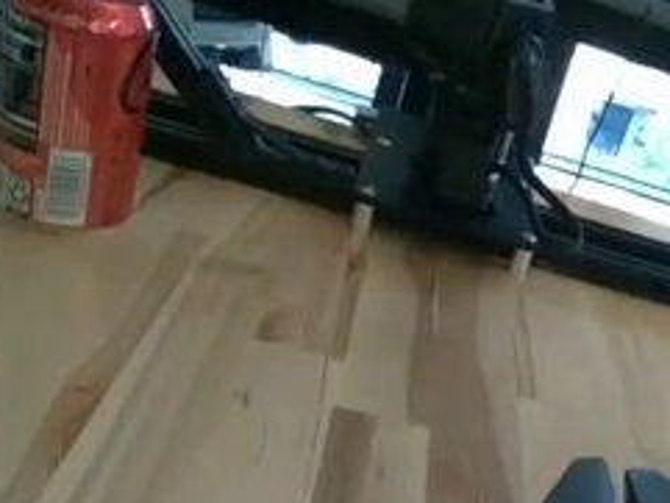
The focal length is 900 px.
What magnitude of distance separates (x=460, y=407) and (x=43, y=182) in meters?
0.23

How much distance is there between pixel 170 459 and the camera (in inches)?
14.03

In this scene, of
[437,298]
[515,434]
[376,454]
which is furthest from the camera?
[437,298]

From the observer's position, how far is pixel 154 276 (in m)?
0.48

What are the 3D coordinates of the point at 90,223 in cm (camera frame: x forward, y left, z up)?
(49.5, 11.6, 1.2)

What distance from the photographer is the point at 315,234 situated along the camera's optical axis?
0.57 metres

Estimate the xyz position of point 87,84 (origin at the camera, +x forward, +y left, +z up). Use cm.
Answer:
(46.1, 10.7, 7.4)

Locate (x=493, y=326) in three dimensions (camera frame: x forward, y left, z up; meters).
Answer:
(0.519, -0.092, -0.043)

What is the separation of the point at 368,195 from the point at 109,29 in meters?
0.19

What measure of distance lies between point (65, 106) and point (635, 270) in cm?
36.3

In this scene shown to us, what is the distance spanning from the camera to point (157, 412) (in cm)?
38.2

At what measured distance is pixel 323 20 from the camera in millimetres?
973

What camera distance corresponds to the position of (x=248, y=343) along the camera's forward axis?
0.44 metres

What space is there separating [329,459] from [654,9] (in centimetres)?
76.5

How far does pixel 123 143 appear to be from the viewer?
0.49 metres

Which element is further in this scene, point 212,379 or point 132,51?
point 132,51

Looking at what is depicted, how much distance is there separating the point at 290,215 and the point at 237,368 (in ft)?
0.60

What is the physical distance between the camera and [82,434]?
36.1 centimetres

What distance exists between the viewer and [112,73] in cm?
46.3

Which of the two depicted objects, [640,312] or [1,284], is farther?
[640,312]

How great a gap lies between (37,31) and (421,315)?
0.23 meters

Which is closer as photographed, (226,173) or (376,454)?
(376,454)

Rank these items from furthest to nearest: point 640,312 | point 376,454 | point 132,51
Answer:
point 640,312, point 132,51, point 376,454
